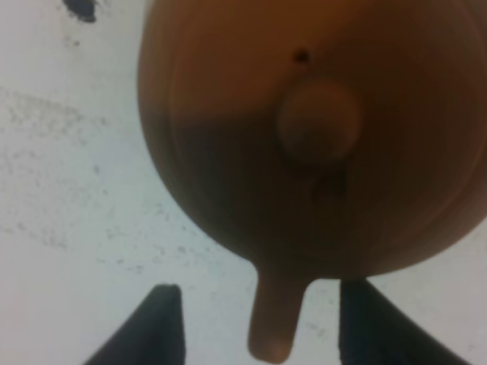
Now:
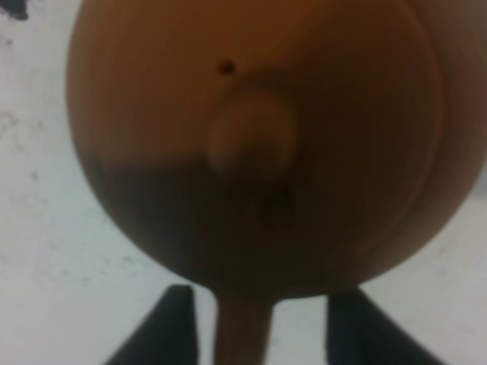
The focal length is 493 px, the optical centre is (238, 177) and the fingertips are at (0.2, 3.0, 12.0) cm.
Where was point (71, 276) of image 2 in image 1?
[127, 264]
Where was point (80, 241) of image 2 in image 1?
[137, 231]
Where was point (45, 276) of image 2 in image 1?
[102, 263]
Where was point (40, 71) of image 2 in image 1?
[107, 72]
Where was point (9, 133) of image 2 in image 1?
[74, 128]
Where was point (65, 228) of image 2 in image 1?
[123, 219]
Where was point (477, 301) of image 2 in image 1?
out of view
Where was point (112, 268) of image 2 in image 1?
[166, 257]
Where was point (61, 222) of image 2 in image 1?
[119, 213]
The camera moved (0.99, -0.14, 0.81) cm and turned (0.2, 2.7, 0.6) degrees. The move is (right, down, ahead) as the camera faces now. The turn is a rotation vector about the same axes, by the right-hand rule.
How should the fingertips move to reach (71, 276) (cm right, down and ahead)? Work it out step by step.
Same point in image 1: (127, 264)
Lens distortion: small
Corrected for the turn = (127, 264) rotated by (-0.2, -2.7, -0.6) degrees = (103, 268)
Disparity in x = 103 - 71 = 32 px
Pixels from centre = 103 - 238 = -135 px
Depth = (focal length · move right - pixels from centre · move ahead) / disparity = (493 · 0.99 - (-135) · 0.81) / 32 = (488.07 - (-109.35)) / 32 = 597.42 / 32 = 18.7 cm
Right of the camera = (x - centre x) · depth / focal length = (71 - 238) · 18.7 / 493 = -6.3 cm
Down from the camera = (y - centre y) · depth / focal length = (276 - 177) · 18.7 / 493 = 3.8 cm
From the fingertips = (right, down, depth) - fingertips = (-6.3, 3.8, 18.7) - (0.2, 3.0, 12.0) = (-6.5, 0.8, 6.7) cm
If I closed now, would that point be between the fingertips? no
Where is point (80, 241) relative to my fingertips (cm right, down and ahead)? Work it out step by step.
Same point in image 1: (137, 231)
Lens distortion: small
Corrected for the turn = (137, 231) rotated by (-0.2, -2.7, -0.6) degrees = (113, 235)
Disparity in x = 113 - 80 = 33 px
Pixels from centre = 113 - 238 = -125 px
Depth = (focal length · move right - pixels from centre · move ahead) / disparity = (493 · 0.99 - (-125) · 0.81) / 33 = (488.07 - (-101.25)) / 33 = 589.32 / 33 = 17.9 cm
Right of the camera = (x - centre x) · depth / focal length = (80 - 238) · 17.9 / 493 = -5.7 cm
Down from the camera = (y - centre y) · depth / focal length = (241 - 177) · 17.9 / 493 = 2.3 cm
From the fingertips = (right, down, depth) - fingertips = (-5.7, 2.3, 17.9) - (0.2, 3.0, 12.0) = (-5.9, -0.7, 5.9) cm
If I closed now, would that point be between the fingertips? no
